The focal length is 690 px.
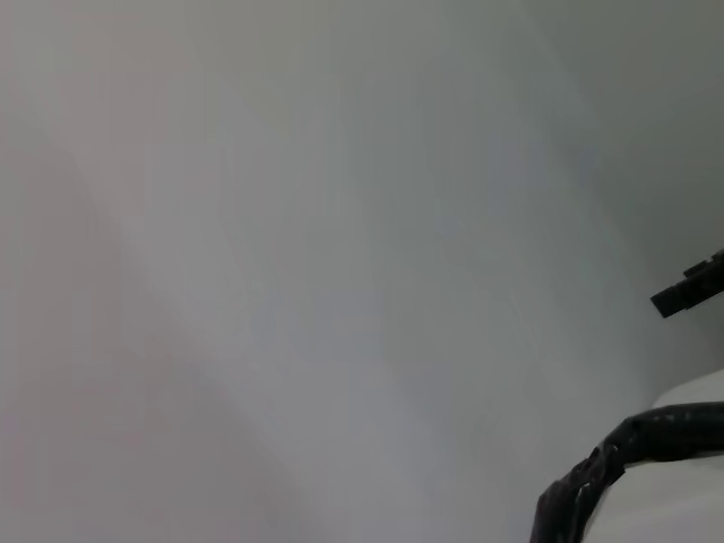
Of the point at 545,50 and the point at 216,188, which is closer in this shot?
the point at 216,188

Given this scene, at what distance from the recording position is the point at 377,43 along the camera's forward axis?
576 millimetres

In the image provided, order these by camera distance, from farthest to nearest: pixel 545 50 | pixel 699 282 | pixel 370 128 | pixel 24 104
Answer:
pixel 545 50, pixel 370 128, pixel 24 104, pixel 699 282

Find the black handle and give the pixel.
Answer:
[617,458]

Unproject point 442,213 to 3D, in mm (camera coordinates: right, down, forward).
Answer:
(71, -49, 552)

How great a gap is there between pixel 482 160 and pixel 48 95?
0.365 metres

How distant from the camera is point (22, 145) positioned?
360 millimetres

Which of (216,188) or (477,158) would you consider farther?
(477,158)

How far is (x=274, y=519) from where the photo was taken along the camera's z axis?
1.185 ft

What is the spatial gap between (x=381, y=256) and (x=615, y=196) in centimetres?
32.8

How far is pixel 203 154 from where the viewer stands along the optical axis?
426 millimetres

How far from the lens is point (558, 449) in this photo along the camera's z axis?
524 millimetres

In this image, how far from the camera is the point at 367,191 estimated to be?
0.505 metres

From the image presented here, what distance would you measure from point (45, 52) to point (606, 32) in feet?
1.698

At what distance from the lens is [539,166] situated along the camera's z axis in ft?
2.175

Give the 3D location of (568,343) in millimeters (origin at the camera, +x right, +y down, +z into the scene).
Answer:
(182, 59, 590)

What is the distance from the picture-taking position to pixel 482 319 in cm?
53.4

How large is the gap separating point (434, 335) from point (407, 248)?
2.69 inches
